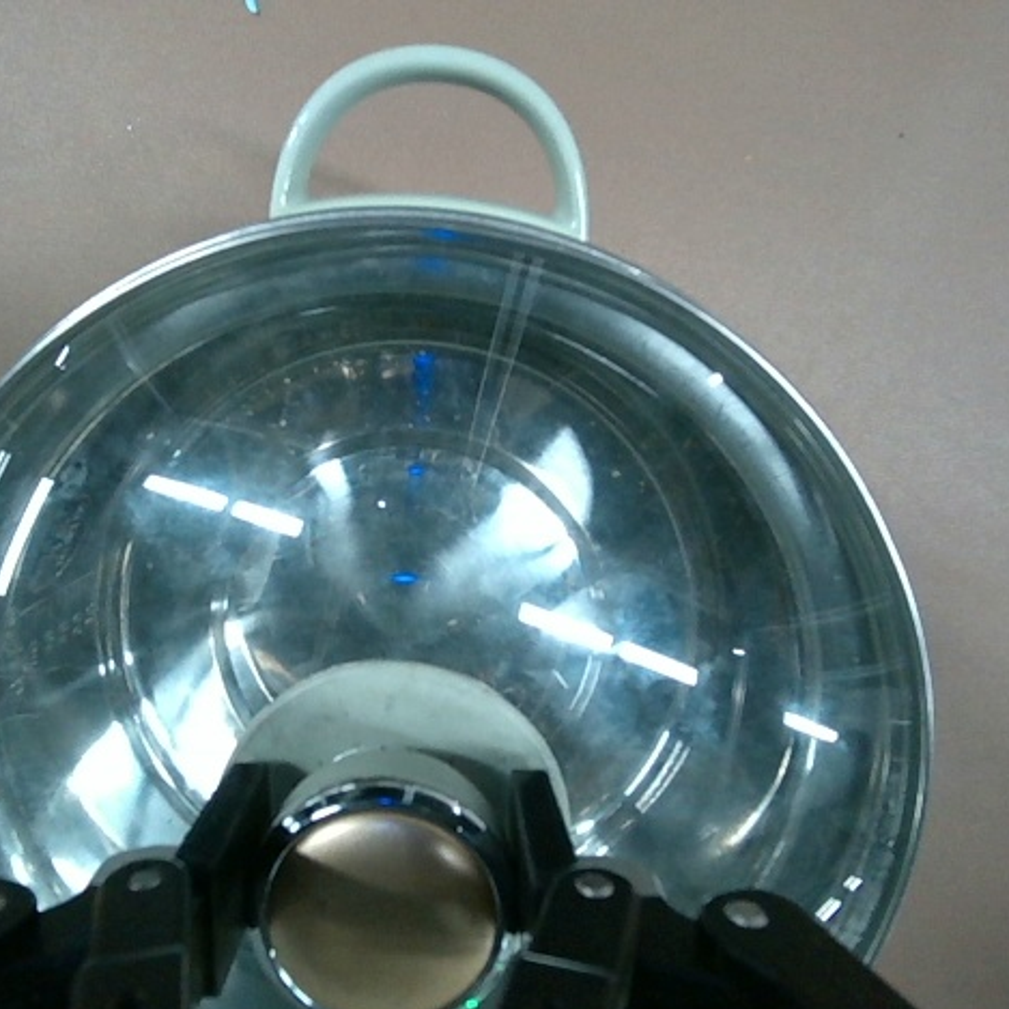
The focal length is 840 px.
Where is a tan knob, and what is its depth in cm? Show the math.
Pixel: (384, 906)
Edge pixels: (303, 837), (462, 997)
Size in the image = √((462 − 303)² + (997 − 837)²) = 226 px
True size ≈ 3.7 cm
Depth = focal length × true size / size in the image = 840 × 3.7 / 226 = 13.8 cm
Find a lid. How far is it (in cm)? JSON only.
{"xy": [392, 541], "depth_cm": 28.4}
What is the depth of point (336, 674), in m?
0.160
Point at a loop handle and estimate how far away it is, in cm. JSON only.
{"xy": [427, 125], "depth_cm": 29.2}
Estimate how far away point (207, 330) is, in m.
0.193
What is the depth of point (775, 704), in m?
0.219
